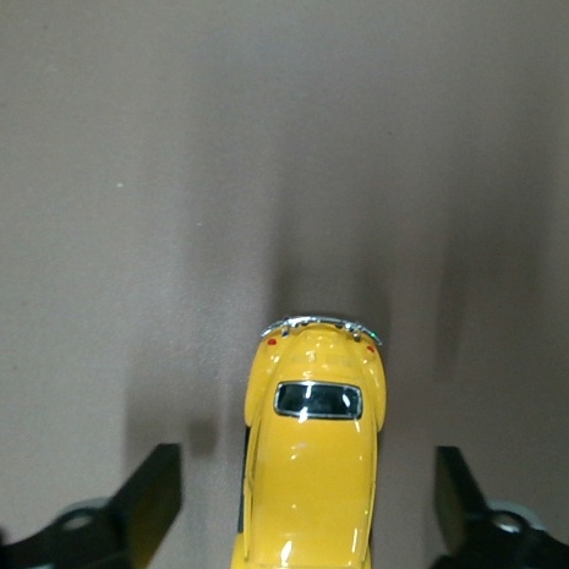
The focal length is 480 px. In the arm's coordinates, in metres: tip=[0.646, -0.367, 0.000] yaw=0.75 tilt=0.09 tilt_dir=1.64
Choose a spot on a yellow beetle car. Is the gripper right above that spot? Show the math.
Yellow beetle car: at (310, 453)
Spot straight below the gripper: (309, 459)
Error right in the image ≈ 0.001 m
Error up in the image ≈ 0.014 m
Image right, in the arm's axes = (cos(yaw), sin(yaw)) = (cos(0.75), sin(0.75)) = (0.732, 0.682)
Image up, in the arm's axes = (-sin(yaw), cos(yaw)) = (-0.682, 0.732)
Move = error right × image right + error up × image up = 0.001 × (0.732, 0.682) + 0.014 × (-0.682, 0.732) = (-0.009, 0.011) m
Target = tip + move = (0.646, -0.367) + (-0.009, 0.011) = (0.637, -0.356) m
Distance to move = √((-0.009)² + 0.011²) = 0.014 m
Lined up (within 0.02 m)? 0.014 < 0.02, so yes
